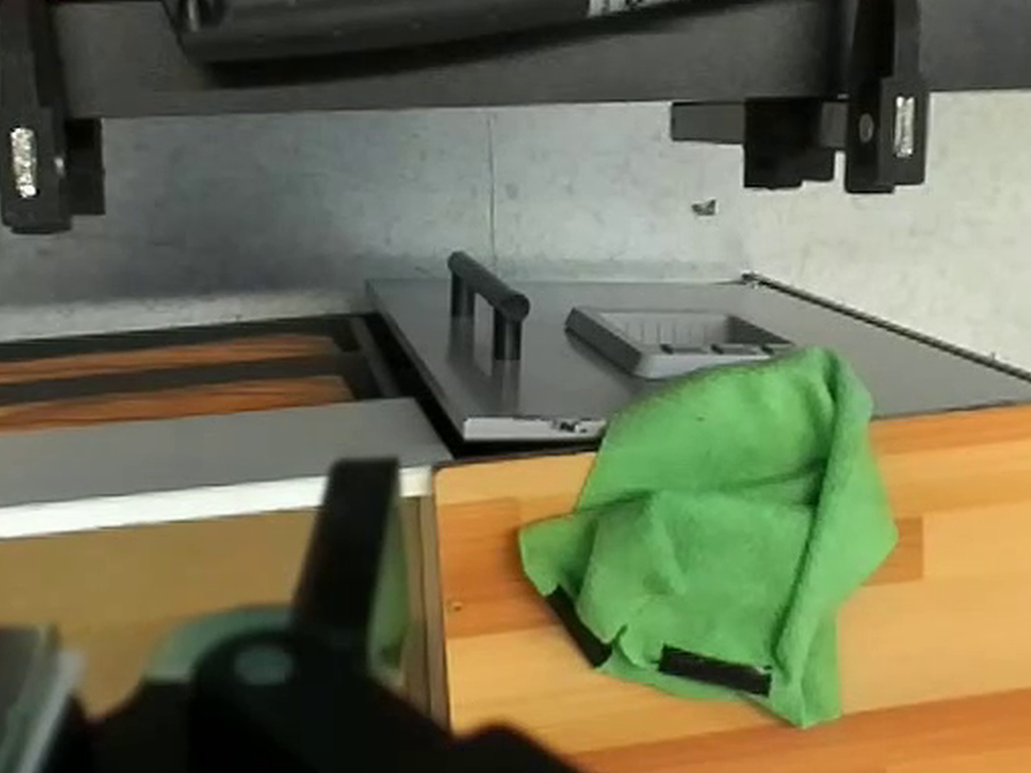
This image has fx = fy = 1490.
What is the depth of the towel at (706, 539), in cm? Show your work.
True span ~ 15.2 cm
Edges: (658, 687), (765, 362)
Span in pixels = sqrt((765 - 658)**2 + (687 - 362)**2) = 342 px
Depth = focal length * true span / span in pixels = 1490 * 15.2 / 342 = 66.2 cm
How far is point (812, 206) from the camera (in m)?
1.25
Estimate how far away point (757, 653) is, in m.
0.66
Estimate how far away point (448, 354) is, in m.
0.83
